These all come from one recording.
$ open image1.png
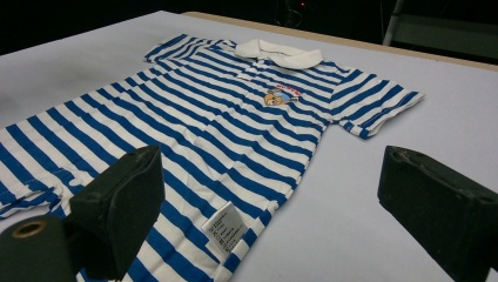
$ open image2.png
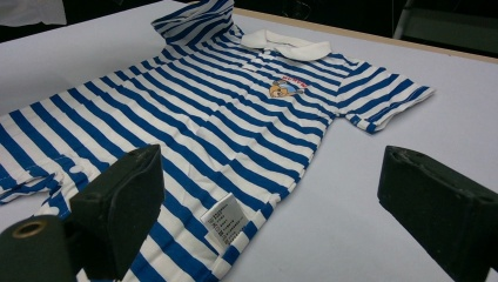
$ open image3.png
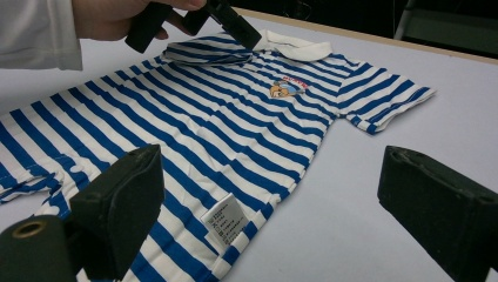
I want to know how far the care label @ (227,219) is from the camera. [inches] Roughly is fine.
Roughly 6 inches from the viewpoint.
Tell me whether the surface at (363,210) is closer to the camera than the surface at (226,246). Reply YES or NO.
NO
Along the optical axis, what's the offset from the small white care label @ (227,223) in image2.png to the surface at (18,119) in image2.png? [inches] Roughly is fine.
By about 4 inches.
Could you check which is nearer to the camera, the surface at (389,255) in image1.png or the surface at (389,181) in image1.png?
The surface at (389,181) in image1.png sits closer.
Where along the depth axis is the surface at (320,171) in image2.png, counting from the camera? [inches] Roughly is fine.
The depth is 8 inches.
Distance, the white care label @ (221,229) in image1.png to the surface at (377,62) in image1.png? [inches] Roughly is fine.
My estimate is 13 inches.
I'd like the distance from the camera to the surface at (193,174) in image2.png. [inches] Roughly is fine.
Around 8 inches.
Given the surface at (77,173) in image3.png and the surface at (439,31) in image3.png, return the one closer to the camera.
The surface at (77,173) in image3.png is the nearer one.
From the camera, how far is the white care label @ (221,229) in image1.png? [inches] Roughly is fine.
Roughly 6 inches from the viewpoint.
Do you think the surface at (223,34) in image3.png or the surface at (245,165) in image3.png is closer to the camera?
The nearer one is the surface at (245,165) in image3.png.
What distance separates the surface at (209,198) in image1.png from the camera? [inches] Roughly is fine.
It's 8 inches away.
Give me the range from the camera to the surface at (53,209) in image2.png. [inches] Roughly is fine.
The depth is 7 inches.
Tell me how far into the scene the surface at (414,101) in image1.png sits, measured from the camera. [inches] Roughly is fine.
11 inches.
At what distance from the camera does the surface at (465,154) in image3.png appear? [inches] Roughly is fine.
Approximately 8 inches.
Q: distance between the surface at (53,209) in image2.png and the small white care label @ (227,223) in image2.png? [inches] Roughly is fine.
It's about 5 inches.
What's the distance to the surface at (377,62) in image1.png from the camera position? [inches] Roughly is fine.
Somewhere near 14 inches.
